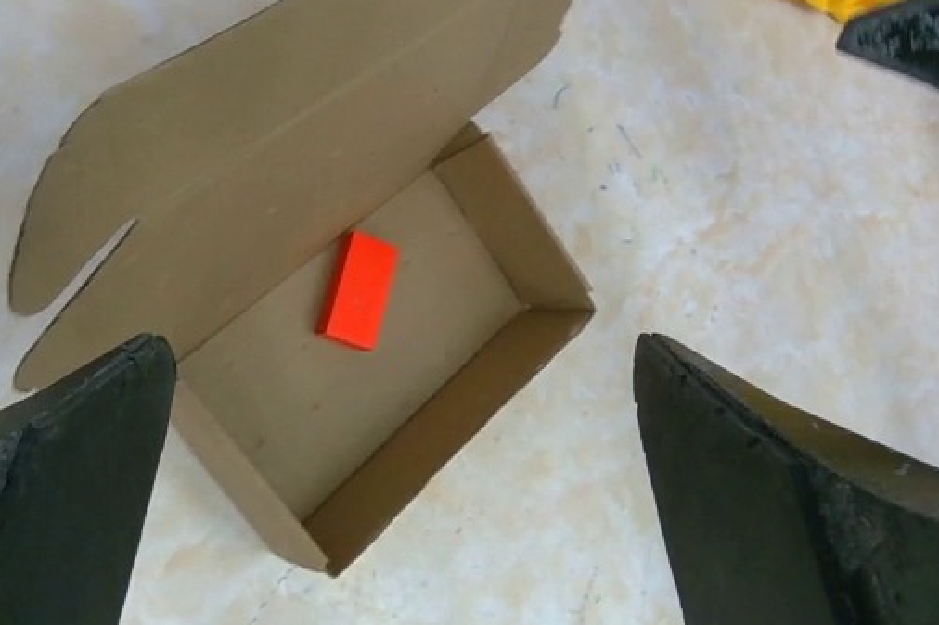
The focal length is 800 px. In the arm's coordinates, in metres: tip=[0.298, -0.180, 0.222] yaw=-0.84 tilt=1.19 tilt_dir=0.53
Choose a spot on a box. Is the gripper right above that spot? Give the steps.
Box: pixel (292, 136)
Going straight down, the gripper lands at: (201, 412)
Error right in the image: about 0.002 m
Error up in the image: about 0.074 m
Image right, in the arm's axes = (cos(yaw), sin(yaw)) = (cos(-0.84), sin(-0.84)) = (0.667, -0.745)
Image up, in the arm's axes = (-sin(yaw), cos(yaw)) = (0.745, 0.667)
Move = error right * image right + error up * image up = 0.002 * (0.667, -0.745) + 0.074 * (0.745, 0.667) = (0.056, 0.048) m
New position = tip + move = (0.298, -0.180) + (0.056, 0.048) = (0.354, -0.132) m
Length of the move = sqrt(0.056^2 + 0.048^2) = 0.074 m
Lined up (within 0.02 m)? 0.074 >= 0.02, so no
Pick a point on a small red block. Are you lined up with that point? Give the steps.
Small red block: pixel (368, 256)
Going straight down, the gripper lands at: (201, 412)
Error right in the image: about 0.077 m
Error up in the image: about 0.074 m
Image right, in the arm's axes = (cos(yaw), sin(yaw)) = (cos(-0.84), sin(-0.84)) = (0.667, -0.745)
Image up, in the arm's axes = (-sin(yaw), cos(yaw)) = (0.745, 0.667)
Move = error right * image right + error up * image up = 0.077 * (0.667, -0.745) + 0.074 * (0.745, 0.667) = (0.106, -0.008) m
New position = tip + move = (0.298, -0.180) + (0.106, -0.008) = (0.404, -0.188) m
Length of the move = sqrt(0.106^2 + (-0.008)^2) = 0.106 m
Lined up (within 0.02 m)? 0.106 >= 0.02, so no
